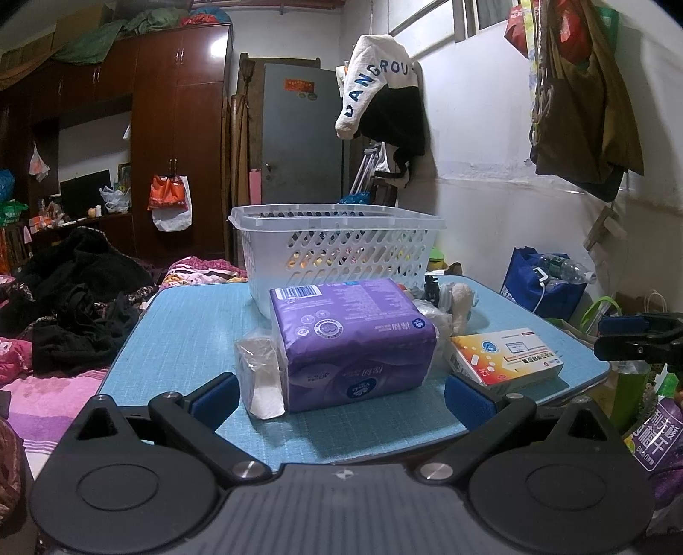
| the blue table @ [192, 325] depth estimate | 36.1 centimeters. |
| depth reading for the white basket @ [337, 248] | 36.8 centimeters. |
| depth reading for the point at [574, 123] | 45.9 centimeters. |
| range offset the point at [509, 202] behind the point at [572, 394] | 68.2 centimeters. |
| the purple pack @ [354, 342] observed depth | 22.3 centimeters. |
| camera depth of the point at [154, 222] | 205.5 centimeters. |
